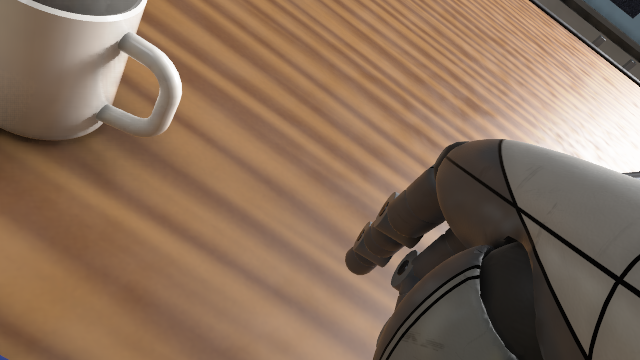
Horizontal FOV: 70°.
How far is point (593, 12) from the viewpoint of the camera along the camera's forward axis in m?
2.911

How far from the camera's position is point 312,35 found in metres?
0.486

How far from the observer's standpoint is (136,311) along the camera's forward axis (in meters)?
0.220

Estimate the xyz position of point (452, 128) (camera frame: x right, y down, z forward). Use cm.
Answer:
(14.9, -5.8, 51.9)

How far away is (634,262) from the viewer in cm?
6.1

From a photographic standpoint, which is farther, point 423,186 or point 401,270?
point 401,270

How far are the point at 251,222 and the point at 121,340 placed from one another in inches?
4.08

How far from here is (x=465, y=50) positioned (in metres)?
0.713

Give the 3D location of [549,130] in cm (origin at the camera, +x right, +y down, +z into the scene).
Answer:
(34.0, -7.3, 68.2)

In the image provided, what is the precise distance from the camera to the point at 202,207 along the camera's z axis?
0.277m

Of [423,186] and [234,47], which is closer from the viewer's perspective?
[423,186]

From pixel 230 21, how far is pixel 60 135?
0.716ft

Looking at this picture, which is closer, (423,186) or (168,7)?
(423,186)

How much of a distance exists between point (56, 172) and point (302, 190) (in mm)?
154

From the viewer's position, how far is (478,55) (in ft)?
2.398

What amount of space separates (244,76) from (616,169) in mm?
641

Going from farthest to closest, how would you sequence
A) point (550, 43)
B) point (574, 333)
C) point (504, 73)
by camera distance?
point (550, 43) > point (504, 73) > point (574, 333)

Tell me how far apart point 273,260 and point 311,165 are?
0.097 metres

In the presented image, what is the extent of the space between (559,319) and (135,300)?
0.203 metres

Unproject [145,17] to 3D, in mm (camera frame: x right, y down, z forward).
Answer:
(-137, -128, 361)

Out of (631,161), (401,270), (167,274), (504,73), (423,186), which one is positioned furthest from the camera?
(631,161)

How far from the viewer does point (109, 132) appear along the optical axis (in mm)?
276

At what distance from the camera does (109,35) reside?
0.700 feet
